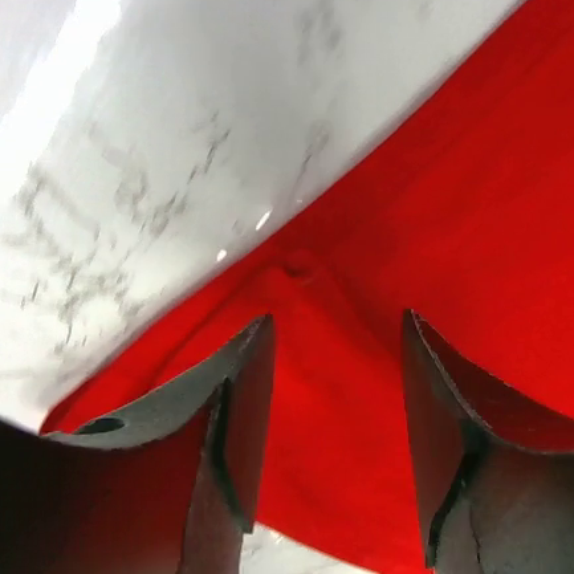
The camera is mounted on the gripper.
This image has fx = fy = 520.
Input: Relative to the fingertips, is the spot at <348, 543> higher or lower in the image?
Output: lower
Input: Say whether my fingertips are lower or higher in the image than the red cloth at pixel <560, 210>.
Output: lower
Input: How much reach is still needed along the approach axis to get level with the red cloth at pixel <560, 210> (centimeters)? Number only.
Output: 3.9
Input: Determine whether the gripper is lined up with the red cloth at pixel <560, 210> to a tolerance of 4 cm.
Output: no
